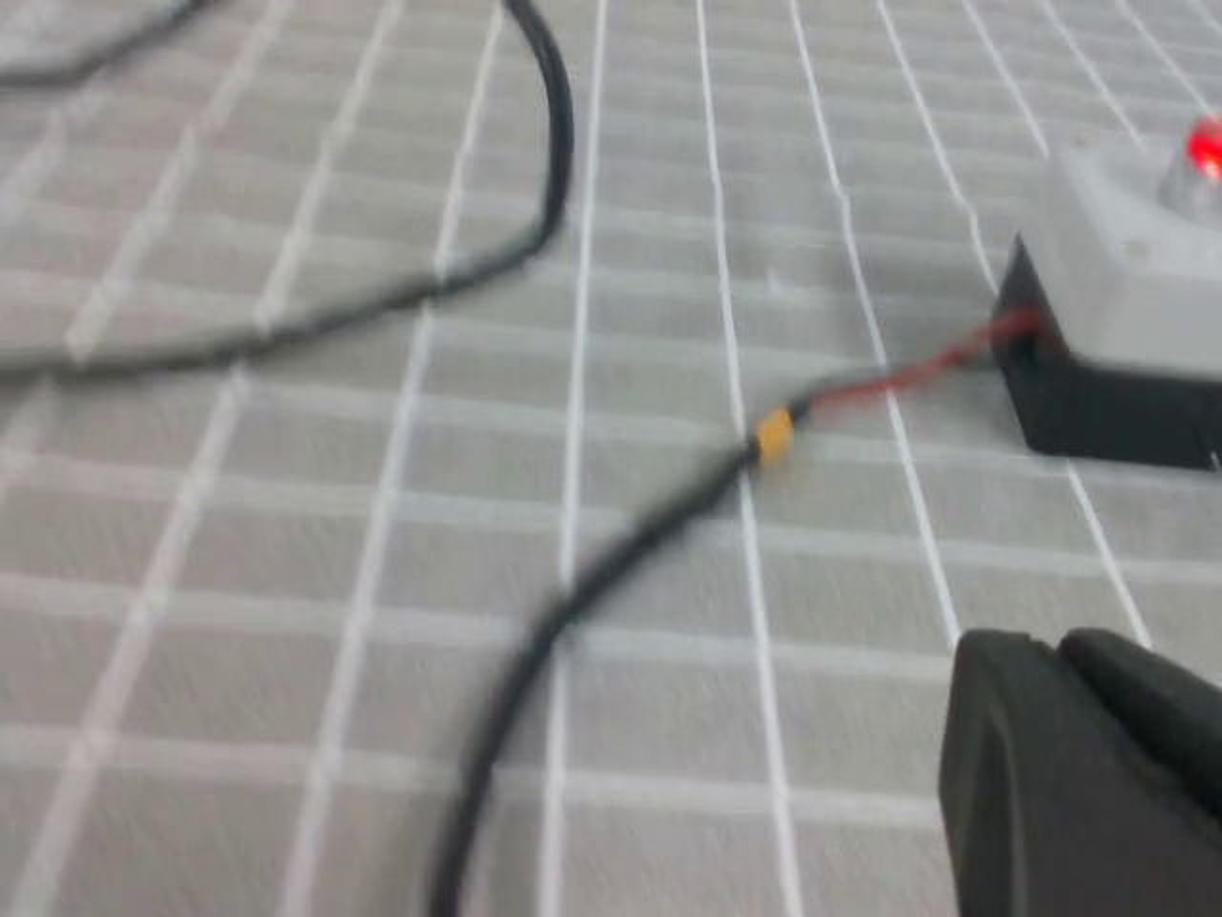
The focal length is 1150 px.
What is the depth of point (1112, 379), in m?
0.32
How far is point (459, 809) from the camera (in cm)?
23.5
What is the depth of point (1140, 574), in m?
0.31
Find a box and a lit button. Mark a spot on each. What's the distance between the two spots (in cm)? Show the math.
Box: pixel (1117, 258), depth ≈ 30.0 cm
Lit button: pixel (1205, 149), depth ≈ 30.8 cm
Offset across the image ≈ 4.1 cm
Depth offset = 30.8 - 30.0 = 0.8 cm
Distance = √(offset across the image² + depth offset²) = √(4.1² + 0.8²) = 4.2 cm
